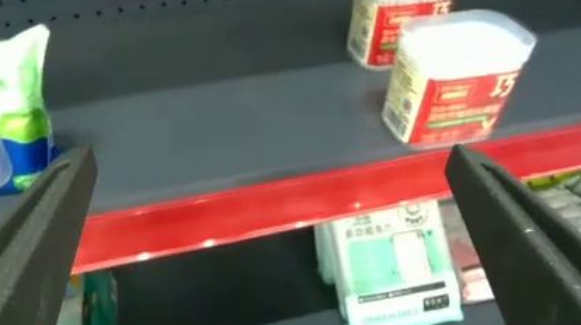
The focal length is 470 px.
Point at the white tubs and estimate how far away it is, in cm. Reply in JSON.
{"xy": [452, 77], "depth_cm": 31.3}
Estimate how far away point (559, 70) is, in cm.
42.5
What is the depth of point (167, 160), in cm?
34.7
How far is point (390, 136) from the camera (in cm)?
36.7
